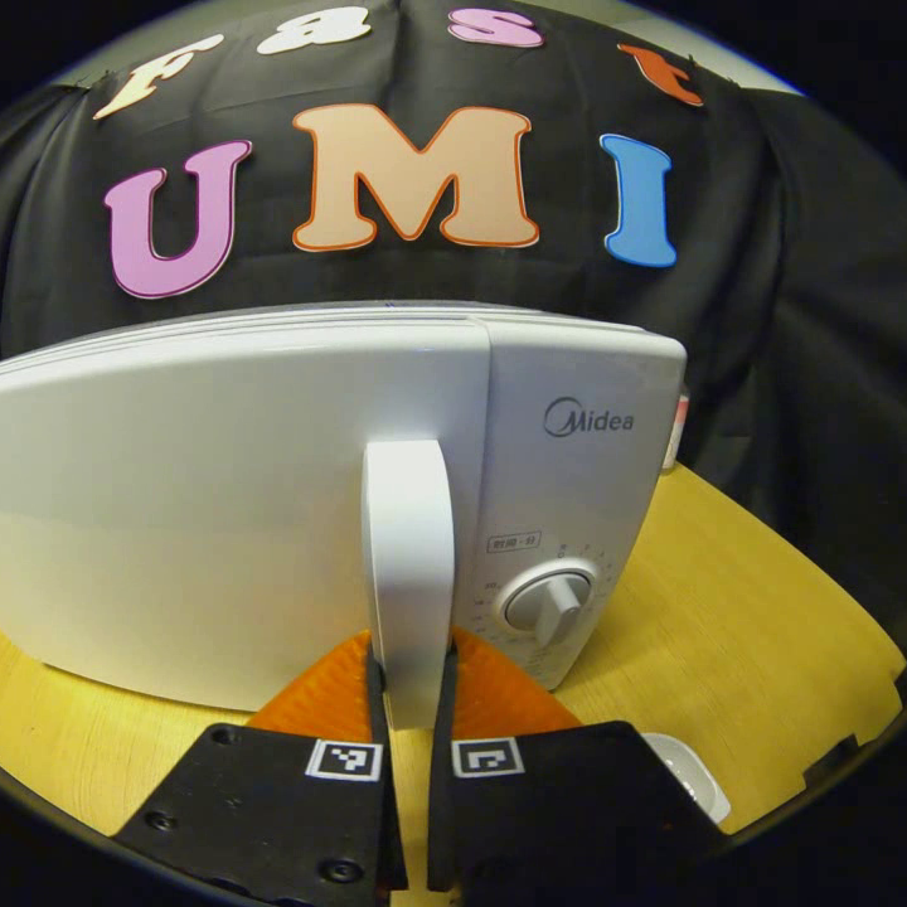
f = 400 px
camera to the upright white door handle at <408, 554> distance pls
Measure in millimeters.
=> Approximately 90 mm.
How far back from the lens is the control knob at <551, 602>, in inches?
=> The control knob at <551, 602> sits about 5.3 in away.
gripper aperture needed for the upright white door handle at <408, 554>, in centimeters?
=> It measures about 2.0 cm.
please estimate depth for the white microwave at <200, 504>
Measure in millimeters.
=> Somewhere near 110 mm.
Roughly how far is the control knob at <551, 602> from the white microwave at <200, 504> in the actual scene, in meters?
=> It comes to 0.127 m.
